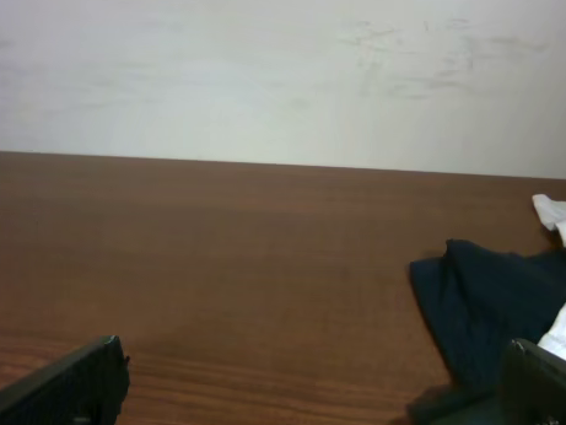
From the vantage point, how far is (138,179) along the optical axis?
0.60 metres

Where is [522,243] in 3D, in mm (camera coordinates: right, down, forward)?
(270, 35, 428)

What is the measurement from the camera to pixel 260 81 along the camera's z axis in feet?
1.91

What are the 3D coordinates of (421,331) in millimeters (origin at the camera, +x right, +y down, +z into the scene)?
(116, 99, 324)

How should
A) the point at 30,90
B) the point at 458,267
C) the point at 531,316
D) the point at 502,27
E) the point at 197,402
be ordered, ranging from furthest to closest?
the point at 30,90
the point at 502,27
the point at 458,267
the point at 531,316
the point at 197,402

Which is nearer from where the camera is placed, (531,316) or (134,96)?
(531,316)

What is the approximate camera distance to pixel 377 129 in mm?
587

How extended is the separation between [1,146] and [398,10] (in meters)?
0.68

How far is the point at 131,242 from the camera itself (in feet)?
1.50

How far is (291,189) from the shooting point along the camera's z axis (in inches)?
22.01

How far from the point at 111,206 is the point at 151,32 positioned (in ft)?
0.83

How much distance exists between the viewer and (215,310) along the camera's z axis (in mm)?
357

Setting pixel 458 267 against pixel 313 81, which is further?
pixel 313 81

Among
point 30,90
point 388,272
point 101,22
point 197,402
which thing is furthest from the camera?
point 30,90

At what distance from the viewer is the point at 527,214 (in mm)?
484

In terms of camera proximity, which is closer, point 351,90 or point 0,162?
point 351,90

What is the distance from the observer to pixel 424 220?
1.572 feet

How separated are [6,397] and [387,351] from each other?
28.4cm

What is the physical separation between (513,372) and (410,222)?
40.3cm

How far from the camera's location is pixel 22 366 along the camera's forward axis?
310mm

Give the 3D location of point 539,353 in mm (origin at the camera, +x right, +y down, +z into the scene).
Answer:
(53, 29, 78)

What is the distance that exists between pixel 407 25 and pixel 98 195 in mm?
473

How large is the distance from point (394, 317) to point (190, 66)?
0.46 m
